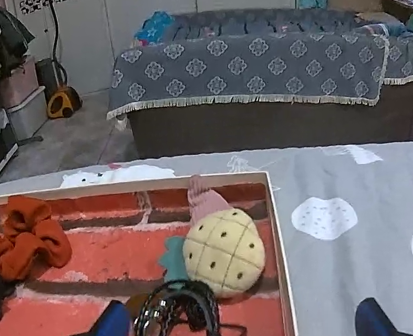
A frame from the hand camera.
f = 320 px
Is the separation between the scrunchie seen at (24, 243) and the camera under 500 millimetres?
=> Yes
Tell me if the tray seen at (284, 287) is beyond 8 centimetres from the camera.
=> Yes
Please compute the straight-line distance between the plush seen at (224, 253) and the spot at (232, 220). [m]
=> 0.025 metres
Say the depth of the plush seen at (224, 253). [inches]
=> 8.1 inches
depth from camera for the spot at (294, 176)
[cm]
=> 33.3 centimetres
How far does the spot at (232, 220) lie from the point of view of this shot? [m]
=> 0.220 metres
